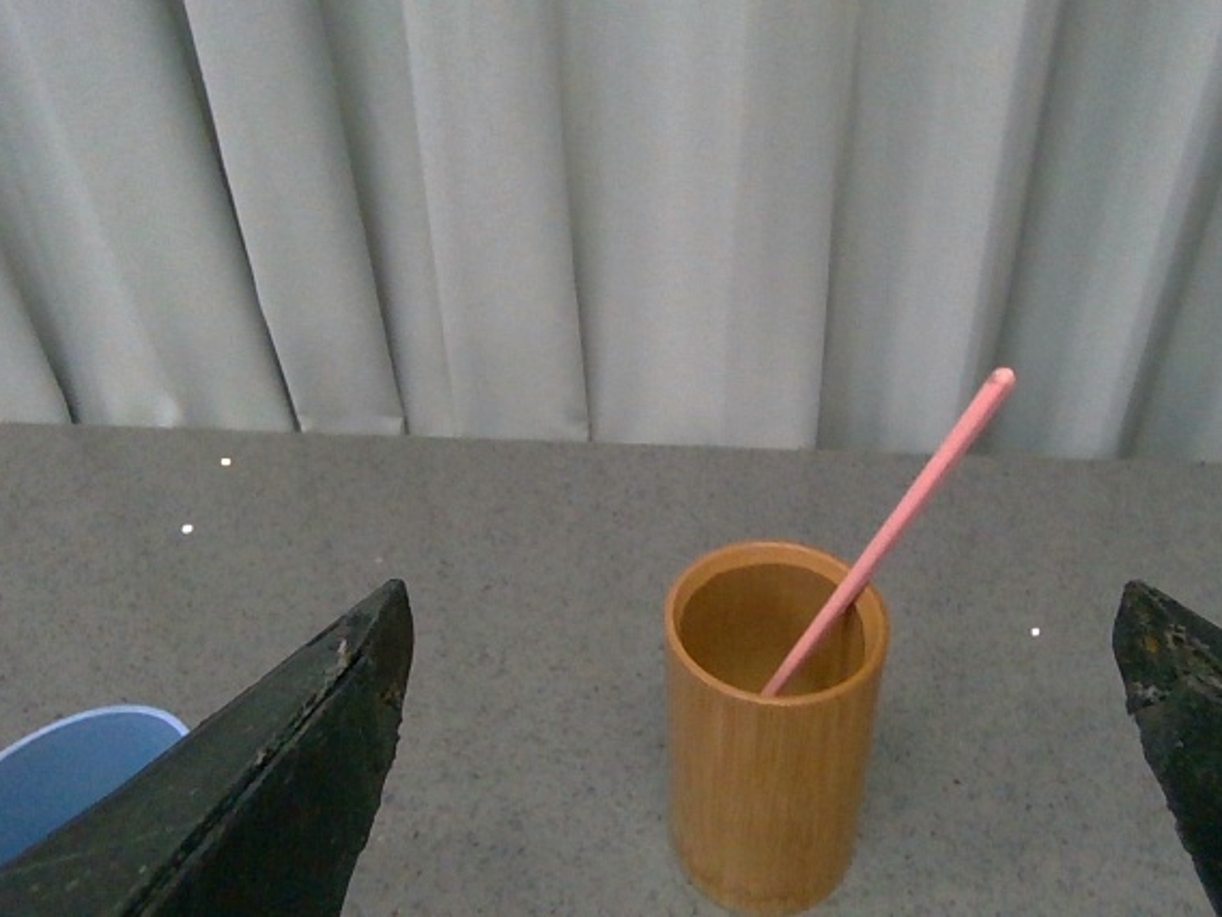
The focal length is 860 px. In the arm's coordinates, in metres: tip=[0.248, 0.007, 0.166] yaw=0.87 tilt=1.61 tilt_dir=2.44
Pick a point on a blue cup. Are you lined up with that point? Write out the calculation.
Blue cup: pixel (74, 767)
Where the gripper would land if lowered straight down: below the image
Error right in the image ≈ -0.215 m
Error up in the image ≈ 0.115 m
Image right, in the arm's axes = (cos(yaw), sin(yaw)) = (cos(0.87), sin(0.87)) = (0.645, 0.764)
Image up, in the arm's axes = (-sin(yaw), cos(yaw)) = (-0.764, 0.645)
Move = error right × image right + error up × image up = -0.215 × (0.645, 0.764) + 0.115 × (-0.764, 0.645) = (-0.227, -0.090) m
New position = tip + move = (0.248, 0.007) + (-0.227, -0.090) = (0.021, -0.083) m
Length of the move = √((-0.227)² + (-0.090)²) = 0.244 m
Lined up (within 0.02 m)? 0.244 ≥ 0.02, so no
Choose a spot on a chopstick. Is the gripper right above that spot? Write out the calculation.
Chopstick: pixel (904, 519)
Where the gripper would land if lowered straight down: below the image
Error right in the image ≈ 0.068 m
Error up in the image ≈ 0.171 m
Image right, in the arm's axes = (cos(yaw), sin(yaw)) = (cos(0.87), sin(0.87)) = (0.645, 0.764)
Image up, in the arm's axes = (-sin(yaw), cos(yaw)) = (-0.764, 0.645)
Move = error right × image right + error up × image up = 0.068 × (0.645, 0.764) + 0.171 × (-0.764, 0.645) = (-0.087, 0.162) m
New position = tip + move = (0.248, 0.007) + (-0.087, 0.162) = (0.161, 0.169) m
Length of the move = √((-0.087)² + 0.162²) = 0.184 m
Lined up (within 0.02 m)? 0.184 ≥ 0.02, so no
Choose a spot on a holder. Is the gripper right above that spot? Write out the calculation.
Holder: pixel (777, 743)
Where the gripper would land if lowered straight down: below the image
Error right in the image ≈ 0.019 m
Error up in the image ≈ 0.121 m
Image right, in the arm's axes = (cos(yaw), sin(yaw)) = (cos(0.87), sin(0.87)) = (0.645, 0.764)
Image up, in the arm's axes = (-sin(yaw), cos(yaw)) = (-0.764, 0.645)
Move = error right × image right + error up × image up = 0.019 × (0.645, 0.764) + 0.121 × (-0.764, 0.645) = (-0.080, 0.093) m
New position = tip + move = (0.248, 0.007) + (-0.080, 0.093) = (0.168, 0.100) m
Length of the move = √((-0.080)² + 0.093²) = 0.123 m
Lined up (within 0.02 m)? 0.123 ≥ 0.02, so no
